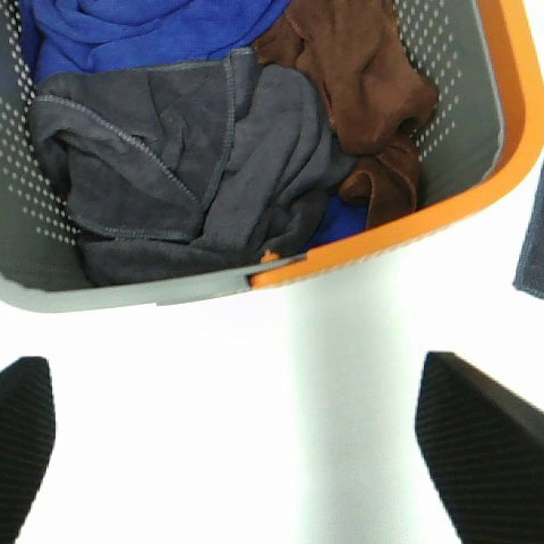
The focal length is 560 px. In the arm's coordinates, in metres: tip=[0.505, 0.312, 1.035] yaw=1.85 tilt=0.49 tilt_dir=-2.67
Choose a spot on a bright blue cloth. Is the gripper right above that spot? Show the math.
Bright blue cloth: pixel (82, 36)
Going straight down, the gripper lands at: (264, 337)
Error right in the picture: about -0.130 m
Error up in the picture: about 0.210 m
Picture right, in the arm's axes = (cos(yaw), sin(yaw)) = (cos(1.85), sin(1.85)) = (-0.276, 0.961)
Picture up, in the arm's axes = (-sin(yaw), cos(yaw)) = (-0.961, -0.276)
Move = error right * picture right + error up * picture up = -0.130 * (-0.276, 0.961) + 0.210 * (-0.961, -0.276) = (-0.166, -0.183) m
Target = tip + move = (0.505, 0.312) + (-0.166, -0.183) = (0.339, 0.129) m
Length of the move = sqrt((-0.166)^2 + (-0.183)^2) = 0.247 m
Lined up (within 0.02 m)? 0.247 >= 0.02, so no
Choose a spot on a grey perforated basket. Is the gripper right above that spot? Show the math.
Grey perforated basket: pixel (11, 229)
Going straight down, the gripper lands at: (264, 337)
Error right in the picture: about -0.122 m
Error up in the picture: about 0.057 m
Picture right, in the arm's axes = (cos(yaw), sin(yaw)) = (cos(1.85), sin(1.85)) = (-0.276, 0.961)
Picture up, in the arm's axes = (-sin(yaw), cos(yaw)) = (-0.961, -0.276)
Move = error right * picture right + error up * picture up = -0.122 * (-0.276, 0.961) + 0.057 * (-0.961, -0.276) = (-0.021, -0.133) m
Target = tip + move = (0.505, 0.312) + (-0.021, -0.133) = (0.484, 0.179) m
Length of the move = sqrt((-0.021)^2 + (-0.133)^2) = 0.135 m
Lined up (within 0.02 m)? 0.135 >= 0.02, so no
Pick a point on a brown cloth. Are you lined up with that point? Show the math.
Brown cloth: pixel (343, 42)
Going straight down, the gripper lands at: (264, 337)
Error right in the picture: about 0.052 m
Error up in the picture: about 0.195 m
Picture right, in the arm's axes = (cos(yaw), sin(yaw)) = (cos(1.85), sin(1.85)) = (-0.276, 0.961)
Picture up, in the arm's axes = (-sin(yaw), cos(yaw)) = (-0.961, -0.276)
Move = error right * picture right + error up * picture up = 0.052 * (-0.276, 0.961) + 0.195 * (-0.961, -0.276) = (-0.202, -0.004) m
Target = tip + move = (0.505, 0.312) + (-0.202, -0.004) = (0.303, 0.308) m
Length of the move = sqrt((-0.202)^2 + (-0.004)^2) = 0.202 m
Lined up (within 0.02 m)? 0.202 >= 0.02, so no
